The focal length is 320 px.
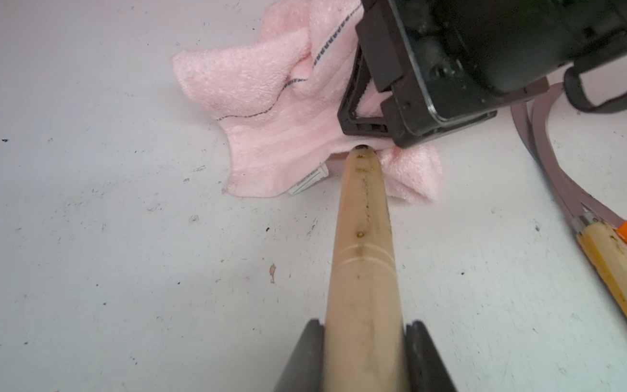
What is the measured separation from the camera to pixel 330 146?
0.647ft

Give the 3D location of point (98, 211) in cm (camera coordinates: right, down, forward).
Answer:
(-13.5, 0.7, 23.2)

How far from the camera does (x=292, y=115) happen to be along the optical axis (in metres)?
0.21

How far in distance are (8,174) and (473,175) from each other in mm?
328

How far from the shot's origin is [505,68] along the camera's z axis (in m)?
0.11

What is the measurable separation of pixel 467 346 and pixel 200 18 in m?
0.37

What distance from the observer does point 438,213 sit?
0.720 ft

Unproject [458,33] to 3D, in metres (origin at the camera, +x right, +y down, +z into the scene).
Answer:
(0.056, -0.058, 0.111)

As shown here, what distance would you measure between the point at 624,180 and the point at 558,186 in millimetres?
64

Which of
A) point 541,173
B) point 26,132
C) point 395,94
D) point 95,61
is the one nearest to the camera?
point 395,94

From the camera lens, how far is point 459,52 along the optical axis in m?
0.11

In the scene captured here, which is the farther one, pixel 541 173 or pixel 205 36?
pixel 205 36

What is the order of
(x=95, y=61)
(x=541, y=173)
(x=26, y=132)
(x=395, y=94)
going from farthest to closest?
(x=95, y=61) > (x=26, y=132) > (x=541, y=173) > (x=395, y=94)

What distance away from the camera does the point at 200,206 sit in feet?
0.76

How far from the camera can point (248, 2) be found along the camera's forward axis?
1.197 feet

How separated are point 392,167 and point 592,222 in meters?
0.15

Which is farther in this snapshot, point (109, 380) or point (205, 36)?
point (205, 36)

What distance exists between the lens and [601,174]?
0.23 metres

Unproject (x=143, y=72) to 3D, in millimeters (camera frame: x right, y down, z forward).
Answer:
(-149, -105, 302)

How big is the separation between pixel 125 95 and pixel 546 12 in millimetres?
305

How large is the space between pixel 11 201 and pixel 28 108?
0.09 m

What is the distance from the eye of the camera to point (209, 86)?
0.20 meters

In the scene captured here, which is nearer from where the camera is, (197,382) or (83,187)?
(197,382)
